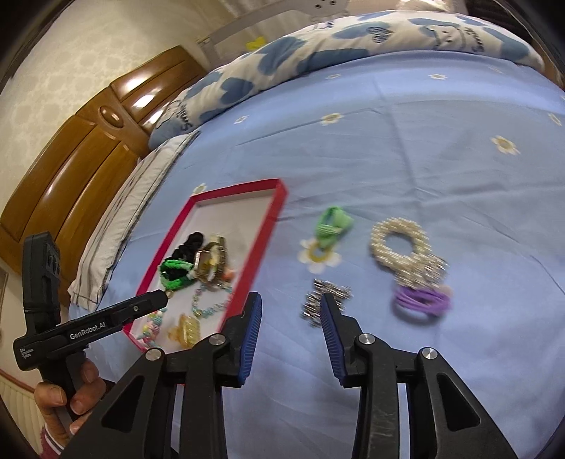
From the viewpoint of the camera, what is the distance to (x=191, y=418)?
40 mm

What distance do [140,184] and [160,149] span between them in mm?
180

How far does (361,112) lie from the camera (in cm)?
34.5

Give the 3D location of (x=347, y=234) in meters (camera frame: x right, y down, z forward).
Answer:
(0.064, -0.009, 0.226)

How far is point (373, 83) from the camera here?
39.9 cm

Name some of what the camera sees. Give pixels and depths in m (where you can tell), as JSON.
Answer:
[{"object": "green hair tie", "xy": [334, 222]}, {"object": "red-rimmed tray", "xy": [247, 185], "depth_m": 0.327}, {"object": "heart-print quilt", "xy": [318, 49]}, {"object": "wooden headboard", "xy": [88, 141]}, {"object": "pearl scrunchie", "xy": [399, 244], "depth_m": 0.192}, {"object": "purple hair tie", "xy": [422, 300]}]

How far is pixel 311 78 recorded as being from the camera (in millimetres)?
573

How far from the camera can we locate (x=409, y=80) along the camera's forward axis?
0.35 m

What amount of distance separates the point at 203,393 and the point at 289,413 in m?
0.14

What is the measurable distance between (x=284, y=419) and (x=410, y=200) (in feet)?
0.83

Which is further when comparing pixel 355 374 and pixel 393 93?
pixel 393 93

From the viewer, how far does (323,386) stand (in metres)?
0.15

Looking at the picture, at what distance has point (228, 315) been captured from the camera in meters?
0.20

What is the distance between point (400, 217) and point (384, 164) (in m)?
0.09

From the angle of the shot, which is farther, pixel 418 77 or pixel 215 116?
pixel 215 116

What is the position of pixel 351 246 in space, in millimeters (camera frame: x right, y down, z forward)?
(65, 4, 216)

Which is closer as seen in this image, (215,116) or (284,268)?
(284,268)

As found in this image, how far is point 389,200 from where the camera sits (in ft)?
0.74
